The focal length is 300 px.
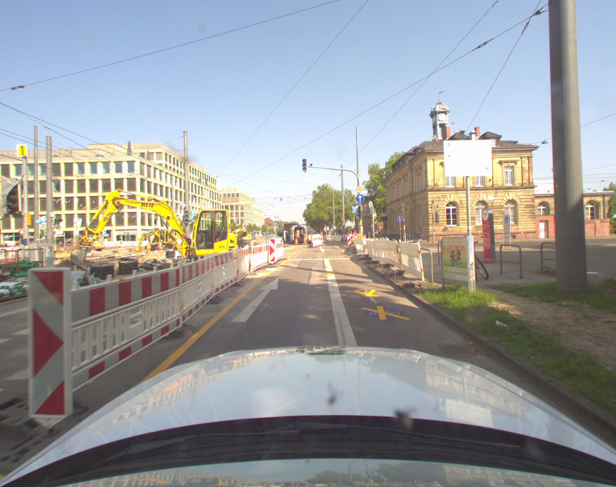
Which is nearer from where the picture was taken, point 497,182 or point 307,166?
point 307,166

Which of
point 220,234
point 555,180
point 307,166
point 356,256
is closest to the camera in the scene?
point 555,180

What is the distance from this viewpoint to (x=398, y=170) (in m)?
43.5

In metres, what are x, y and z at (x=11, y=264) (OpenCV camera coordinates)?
(-8.94, 0.62, 9.47)

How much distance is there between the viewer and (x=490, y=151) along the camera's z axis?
6267mm

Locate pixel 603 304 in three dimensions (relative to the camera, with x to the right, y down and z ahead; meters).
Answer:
(4.90, 1.00, 4.94)

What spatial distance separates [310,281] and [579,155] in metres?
6.91

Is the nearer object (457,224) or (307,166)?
(307,166)

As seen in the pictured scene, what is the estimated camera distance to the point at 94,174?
221 ft

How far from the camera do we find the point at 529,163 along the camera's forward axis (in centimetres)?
3326

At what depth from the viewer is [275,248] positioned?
13757mm

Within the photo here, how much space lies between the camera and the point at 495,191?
33302 millimetres

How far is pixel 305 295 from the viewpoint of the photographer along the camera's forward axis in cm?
742

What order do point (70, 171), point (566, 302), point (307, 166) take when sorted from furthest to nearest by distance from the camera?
1. point (70, 171)
2. point (307, 166)
3. point (566, 302)

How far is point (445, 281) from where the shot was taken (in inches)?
272

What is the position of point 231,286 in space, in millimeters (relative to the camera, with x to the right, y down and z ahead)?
(-2145, 1201, 8699)

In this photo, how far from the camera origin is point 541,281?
6.38m

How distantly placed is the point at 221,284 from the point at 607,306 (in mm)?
7595

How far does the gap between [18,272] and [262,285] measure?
733 centimetres

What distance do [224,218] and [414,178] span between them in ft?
104

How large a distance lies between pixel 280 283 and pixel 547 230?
37886 mm

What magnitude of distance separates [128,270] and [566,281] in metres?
13.5
